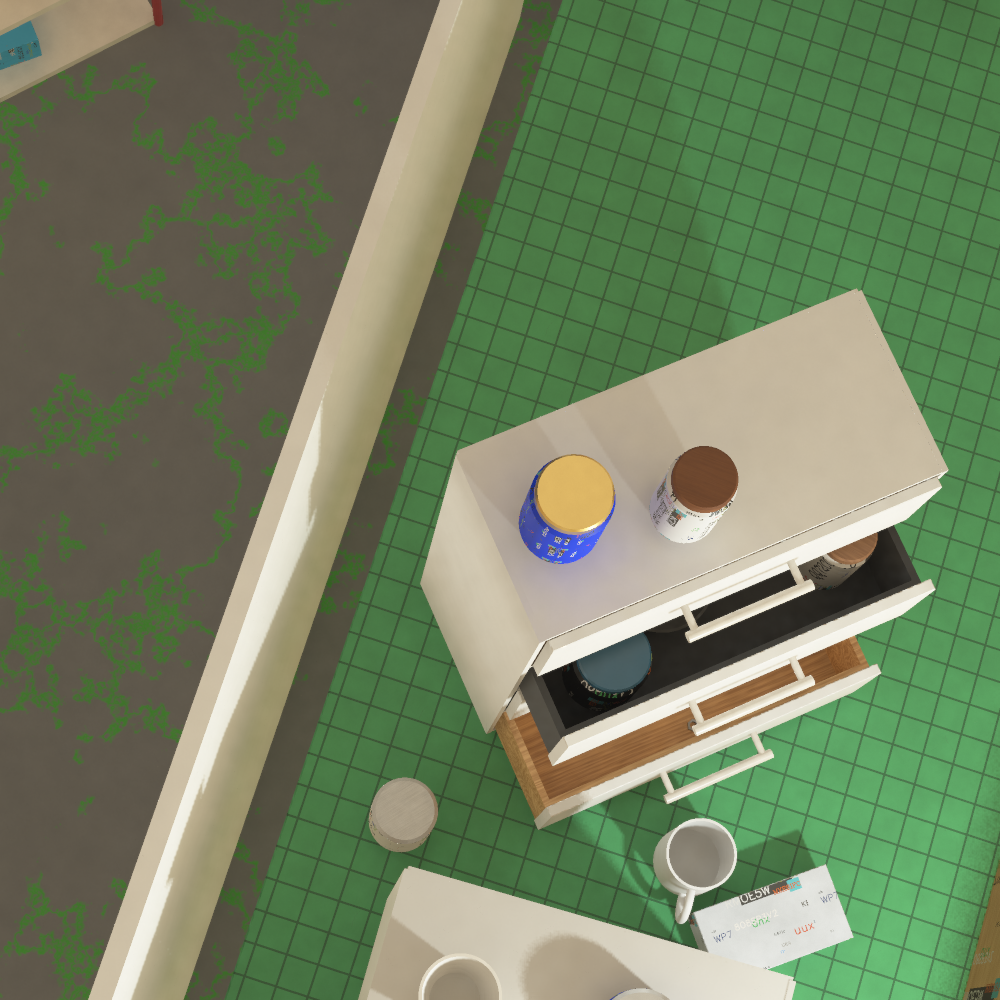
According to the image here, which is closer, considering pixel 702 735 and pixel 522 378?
pixel 702 735

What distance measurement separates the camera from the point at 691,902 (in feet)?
9.158

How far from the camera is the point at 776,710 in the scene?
2786 mm

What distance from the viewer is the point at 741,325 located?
304.6cm

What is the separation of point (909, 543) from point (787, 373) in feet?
2.221

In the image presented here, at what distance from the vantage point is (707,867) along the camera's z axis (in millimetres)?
2886

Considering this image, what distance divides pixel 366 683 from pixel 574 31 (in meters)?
0.867

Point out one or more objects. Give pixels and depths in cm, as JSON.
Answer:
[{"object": "can", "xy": [403, 814], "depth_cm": 276.5}, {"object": "mug", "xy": [694, 861], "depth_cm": 288.7}]

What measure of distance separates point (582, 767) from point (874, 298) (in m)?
0.693

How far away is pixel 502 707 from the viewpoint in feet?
8.858

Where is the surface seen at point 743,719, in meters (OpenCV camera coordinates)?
(0.276, 0.248, 2.808)

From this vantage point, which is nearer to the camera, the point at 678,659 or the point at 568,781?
the point at 678,659

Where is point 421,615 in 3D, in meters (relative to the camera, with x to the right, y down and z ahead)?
(-0.093, 0.136, 2.930)

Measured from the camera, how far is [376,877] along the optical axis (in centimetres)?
285.5

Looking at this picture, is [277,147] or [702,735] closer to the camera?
[702,735]

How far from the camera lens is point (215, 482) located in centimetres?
366.2

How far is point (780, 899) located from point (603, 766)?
10.02 inches

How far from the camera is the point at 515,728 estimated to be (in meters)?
2.783
